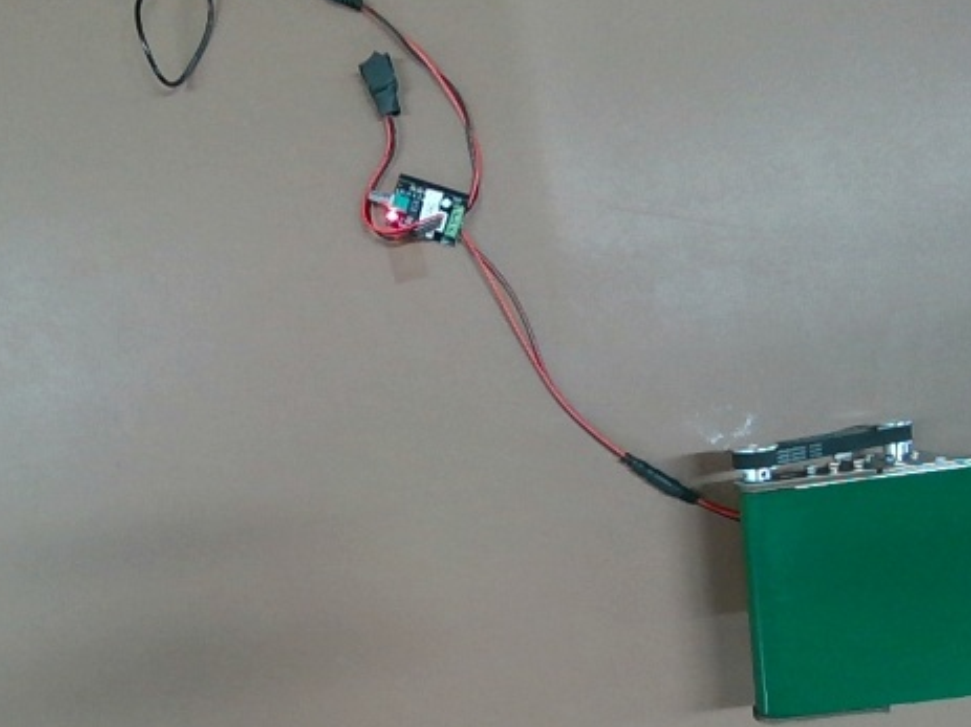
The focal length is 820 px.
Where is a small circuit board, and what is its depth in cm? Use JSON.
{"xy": [426, 204], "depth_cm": 53.6}
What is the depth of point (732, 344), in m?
0.550
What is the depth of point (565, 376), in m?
0.559
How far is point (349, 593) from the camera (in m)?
0.590
